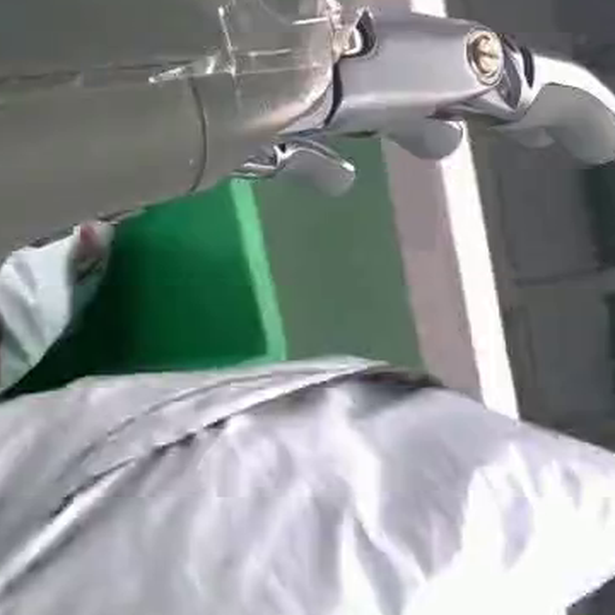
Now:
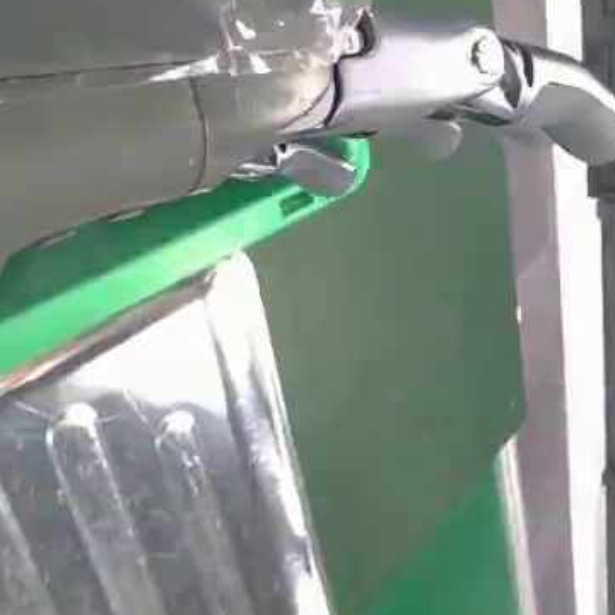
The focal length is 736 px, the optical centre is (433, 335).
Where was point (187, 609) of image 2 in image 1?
out of view
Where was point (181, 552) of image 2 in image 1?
out of view
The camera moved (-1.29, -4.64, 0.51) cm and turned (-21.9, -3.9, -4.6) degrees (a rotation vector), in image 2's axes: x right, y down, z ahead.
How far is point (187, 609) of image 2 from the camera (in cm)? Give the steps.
In image 1: out of view, so can't triangulate
Depth: about 30.7 cm
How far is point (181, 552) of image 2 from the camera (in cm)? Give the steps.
In image 1: out of view, so can't triangulate
Depth: about 30.2 cm
